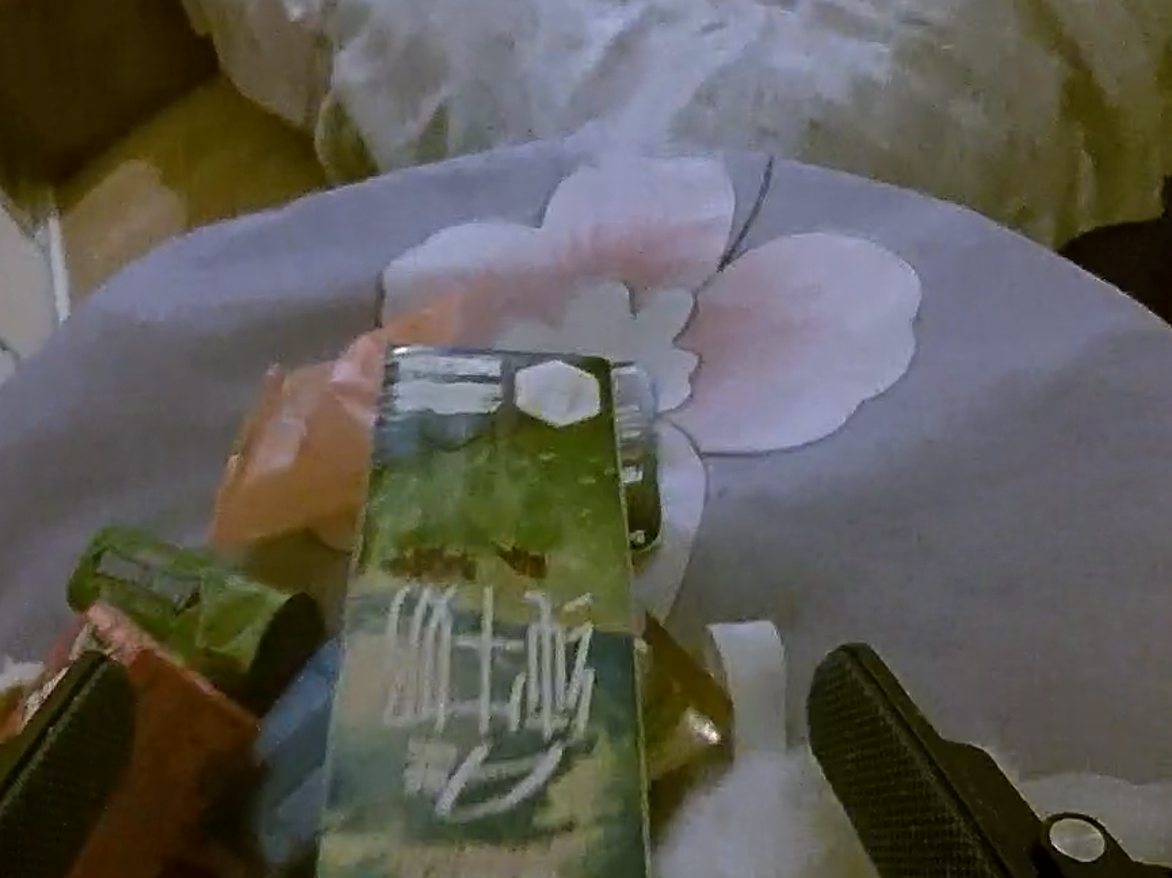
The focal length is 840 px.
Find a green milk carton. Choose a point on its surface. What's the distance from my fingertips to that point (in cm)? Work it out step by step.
Where the fingertips would meet: at (468, 668), depth ~ 12.9 cm
Green milk carton: at (481, 832), depth ~ 11.6 cm
Ahead = object depth - fingertip depth = 11.6 - 12.9 = -1.3 cm
Right of the fingertips ~ 0.2 cm
Down from the fingertips ~ 2.2 cm
Straight-line distance = sqrt(ahead**2 + right**2 + down**2) = sqrt((-1.3)**2 + 0.2**2 + 2.2**2) = 2.6 cm
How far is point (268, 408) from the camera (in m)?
0.252
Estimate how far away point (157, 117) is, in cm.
179.3
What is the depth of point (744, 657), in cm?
16.2
